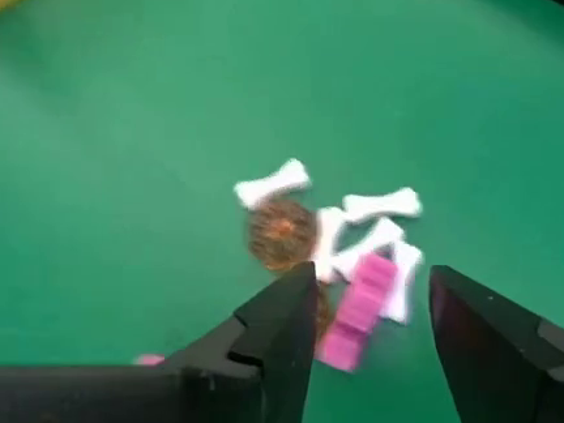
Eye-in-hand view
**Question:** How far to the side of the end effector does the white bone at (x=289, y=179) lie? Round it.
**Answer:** Left: 3 centimetres.

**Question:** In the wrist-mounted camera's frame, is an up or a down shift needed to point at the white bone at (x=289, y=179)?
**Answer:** Up.

